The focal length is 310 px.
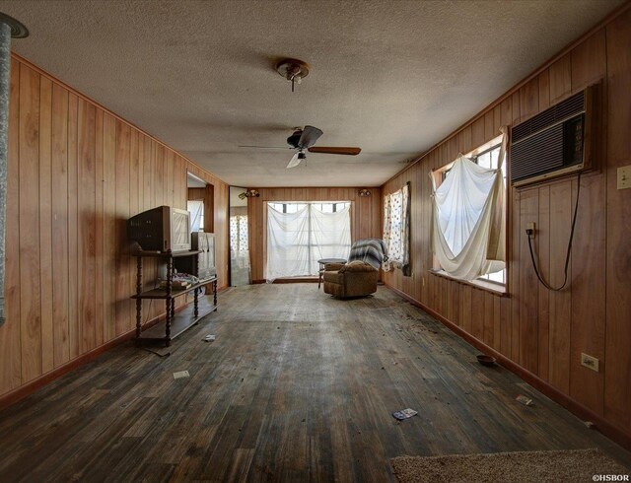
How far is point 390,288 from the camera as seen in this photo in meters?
6.32

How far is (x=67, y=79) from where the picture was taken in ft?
7.66

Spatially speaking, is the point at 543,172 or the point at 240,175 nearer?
the point at 543,172

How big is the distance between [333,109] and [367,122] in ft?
1.61

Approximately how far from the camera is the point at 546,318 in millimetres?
2133

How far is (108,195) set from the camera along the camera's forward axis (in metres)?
2.95

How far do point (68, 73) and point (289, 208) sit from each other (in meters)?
5.31

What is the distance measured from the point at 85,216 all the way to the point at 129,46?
1490mm

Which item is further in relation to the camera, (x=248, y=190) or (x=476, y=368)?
(x=248, y=190)

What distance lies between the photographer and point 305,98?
2627 millimetres

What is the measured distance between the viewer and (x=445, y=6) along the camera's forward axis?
1.58 m

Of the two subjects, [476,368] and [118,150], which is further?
[118,150]

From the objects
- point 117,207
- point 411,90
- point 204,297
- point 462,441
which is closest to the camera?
point 462,441

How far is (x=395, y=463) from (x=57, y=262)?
2.68 m

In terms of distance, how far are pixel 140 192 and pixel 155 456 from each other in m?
2.77

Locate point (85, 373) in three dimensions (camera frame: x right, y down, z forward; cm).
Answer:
(-183, 105, 246)

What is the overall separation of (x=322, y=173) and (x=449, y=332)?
11.6 ft

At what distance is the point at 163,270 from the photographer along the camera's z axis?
389cm

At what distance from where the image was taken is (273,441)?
166 centimetres

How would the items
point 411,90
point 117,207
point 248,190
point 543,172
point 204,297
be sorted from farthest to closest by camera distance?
1. point 248,190
2. point 204,297
3. point 117,207
4. point 411,90
5. point 543,172

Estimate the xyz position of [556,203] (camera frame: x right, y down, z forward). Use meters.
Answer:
(1.60, -0.25, 2.05)

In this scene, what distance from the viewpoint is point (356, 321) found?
13.0 feet

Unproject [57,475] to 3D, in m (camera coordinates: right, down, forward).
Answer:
(-1.18, 1.07, 1.41)
